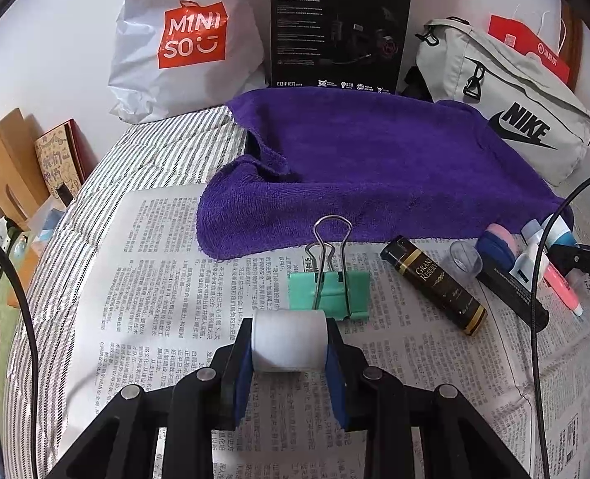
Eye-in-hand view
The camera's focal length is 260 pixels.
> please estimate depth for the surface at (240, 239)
about 14.6 cm
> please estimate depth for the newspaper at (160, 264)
about 14.5 cm
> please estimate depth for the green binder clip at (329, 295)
about 12.1 cm
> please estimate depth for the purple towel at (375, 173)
about 20.6 cm
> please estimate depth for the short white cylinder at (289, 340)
about 9.3 cm
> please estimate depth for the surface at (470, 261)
about 15.3 cm
